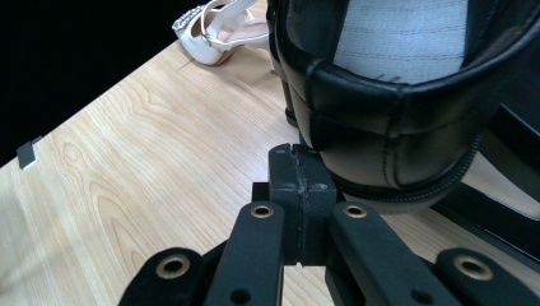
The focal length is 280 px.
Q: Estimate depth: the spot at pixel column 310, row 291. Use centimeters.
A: 21.2 centimeters.
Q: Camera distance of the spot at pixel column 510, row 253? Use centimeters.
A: 19.3 centimeters.
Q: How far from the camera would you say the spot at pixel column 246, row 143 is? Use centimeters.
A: 30.5 centimeters.
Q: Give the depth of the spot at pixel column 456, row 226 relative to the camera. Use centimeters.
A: 21.3 centimeters.
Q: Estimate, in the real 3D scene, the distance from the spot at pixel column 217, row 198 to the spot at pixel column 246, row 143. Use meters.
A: 0.068 meters.
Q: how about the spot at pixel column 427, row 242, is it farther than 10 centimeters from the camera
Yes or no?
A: Yes.
